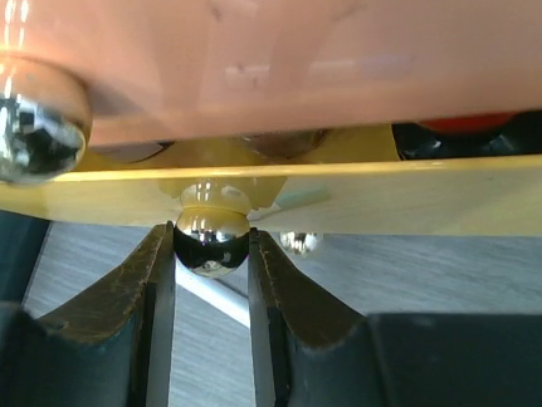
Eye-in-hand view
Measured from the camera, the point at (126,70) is 0.08 metres away.
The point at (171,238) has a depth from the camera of 0.14 metres.
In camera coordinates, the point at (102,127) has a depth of 0.10 metres.
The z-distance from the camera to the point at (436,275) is 0.25 metres.
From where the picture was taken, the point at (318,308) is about 0.09 metres away.
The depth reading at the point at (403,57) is 0.08 metres.
